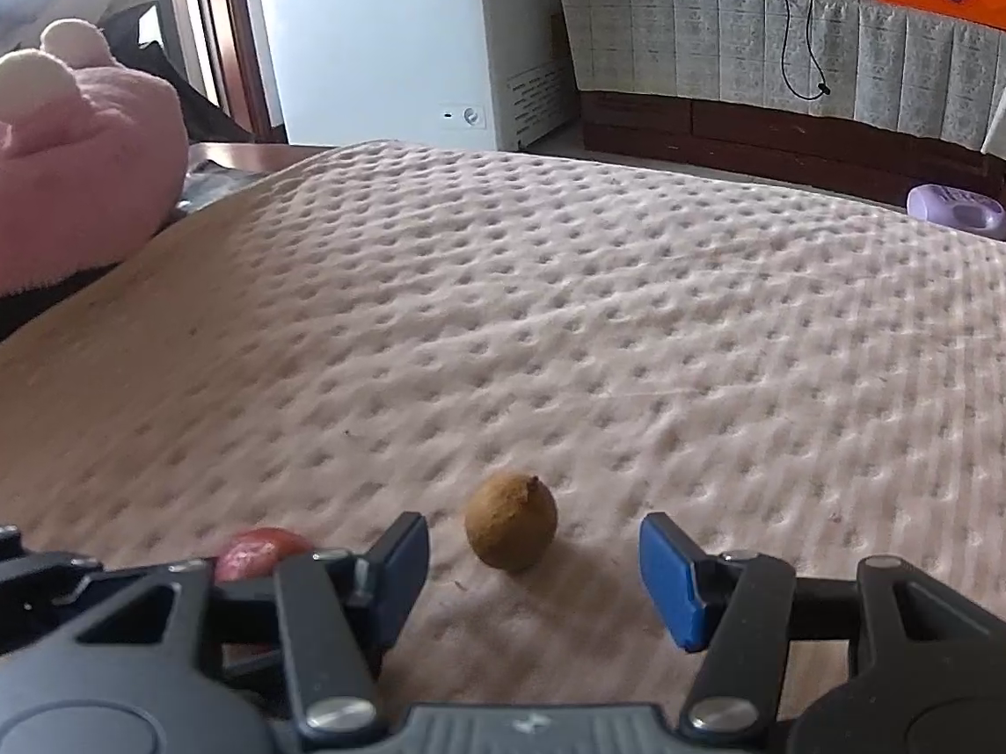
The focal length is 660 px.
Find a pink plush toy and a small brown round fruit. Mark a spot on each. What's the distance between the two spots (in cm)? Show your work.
Pink plush toy: at (41, 179), depth: about 27.7 cm
Small brown round fruit: at (512, 522), depth: about 16.6 cm
Difference across the image: about 30.6 cm
Depth difference = 27.7 - 16.6 = 11.1 cm
Total distance = sqrt(difference across the image^2 + depth difference^2) = sqrt(30.6^2 + 11.1^2) = 32.6 cm
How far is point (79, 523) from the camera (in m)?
0.189
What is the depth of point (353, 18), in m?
1.610
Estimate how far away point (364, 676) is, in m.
0.063
